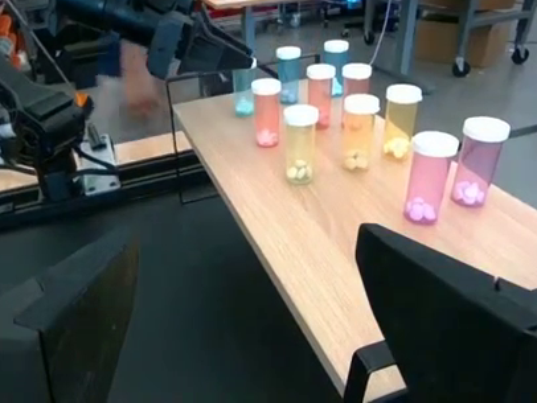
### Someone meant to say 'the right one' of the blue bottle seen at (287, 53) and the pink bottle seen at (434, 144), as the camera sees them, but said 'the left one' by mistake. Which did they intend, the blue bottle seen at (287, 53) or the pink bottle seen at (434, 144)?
The pink bottle

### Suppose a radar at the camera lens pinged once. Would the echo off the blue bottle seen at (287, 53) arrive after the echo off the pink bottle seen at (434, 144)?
Yes

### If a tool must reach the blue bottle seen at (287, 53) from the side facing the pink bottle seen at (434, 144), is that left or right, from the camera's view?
Right

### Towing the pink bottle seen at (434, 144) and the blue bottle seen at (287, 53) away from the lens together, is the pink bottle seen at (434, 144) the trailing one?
Yes

